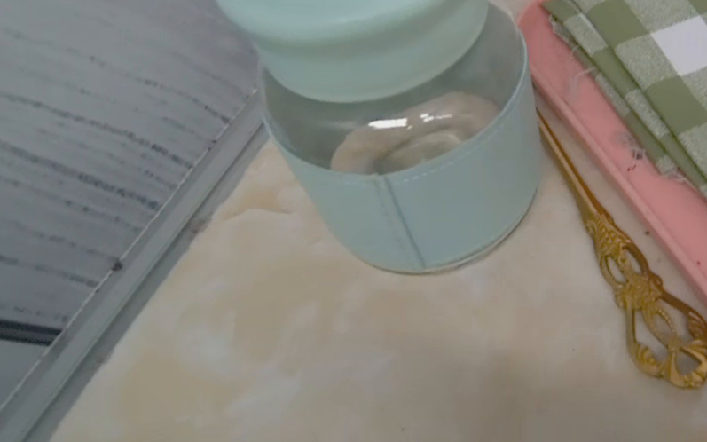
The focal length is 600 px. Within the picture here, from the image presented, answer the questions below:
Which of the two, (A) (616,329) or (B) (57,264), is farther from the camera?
(B) (57,264)

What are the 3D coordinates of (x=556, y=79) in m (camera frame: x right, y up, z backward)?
(0.081, 0.053, -0.229)

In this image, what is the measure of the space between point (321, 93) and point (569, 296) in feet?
0.310

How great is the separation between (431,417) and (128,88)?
207 millimetres

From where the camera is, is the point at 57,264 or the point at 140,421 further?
the point at 57,264

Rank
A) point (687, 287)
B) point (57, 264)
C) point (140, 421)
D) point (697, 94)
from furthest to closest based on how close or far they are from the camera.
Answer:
point (57, 264) → point (140, 421) → point (697, 94) → point (687, 287)

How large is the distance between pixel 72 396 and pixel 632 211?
0.641ft

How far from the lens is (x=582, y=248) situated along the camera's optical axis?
189 mm

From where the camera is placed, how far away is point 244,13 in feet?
0.481

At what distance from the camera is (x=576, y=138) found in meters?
0.208

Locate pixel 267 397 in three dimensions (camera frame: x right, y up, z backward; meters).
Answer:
(-0.022, -0.050, -0.204)

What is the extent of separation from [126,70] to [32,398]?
0.132 metres

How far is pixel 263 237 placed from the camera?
0.245m

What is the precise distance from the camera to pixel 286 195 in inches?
10.03

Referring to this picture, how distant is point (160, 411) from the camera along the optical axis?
0.712ft

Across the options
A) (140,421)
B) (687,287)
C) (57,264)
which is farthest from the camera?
(57,264)

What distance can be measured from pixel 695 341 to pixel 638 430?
3.0 cm

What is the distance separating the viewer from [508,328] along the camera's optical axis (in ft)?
0.606

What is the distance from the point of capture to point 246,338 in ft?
0.723

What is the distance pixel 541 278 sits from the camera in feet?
0.620

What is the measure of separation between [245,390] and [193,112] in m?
0.167

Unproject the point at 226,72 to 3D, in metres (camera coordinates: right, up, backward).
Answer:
(-0.059, 0.073, -0.347)
